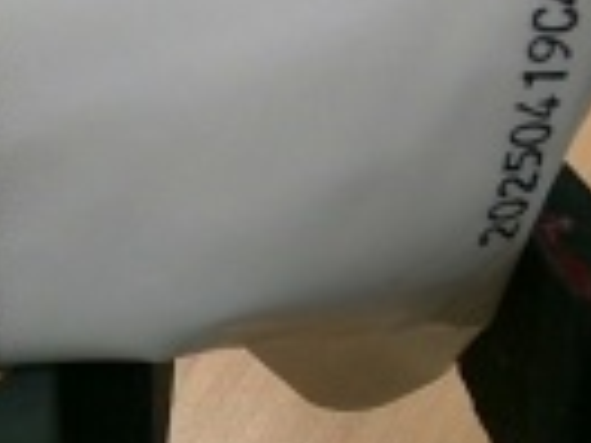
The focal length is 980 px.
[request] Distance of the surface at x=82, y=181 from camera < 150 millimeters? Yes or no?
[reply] yes
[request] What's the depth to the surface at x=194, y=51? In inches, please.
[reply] approximately 2.4 inches
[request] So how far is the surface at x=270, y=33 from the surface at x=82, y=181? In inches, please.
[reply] approximately 0.6 inches
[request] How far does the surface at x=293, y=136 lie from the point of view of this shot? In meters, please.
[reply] approximately 0.063 meters
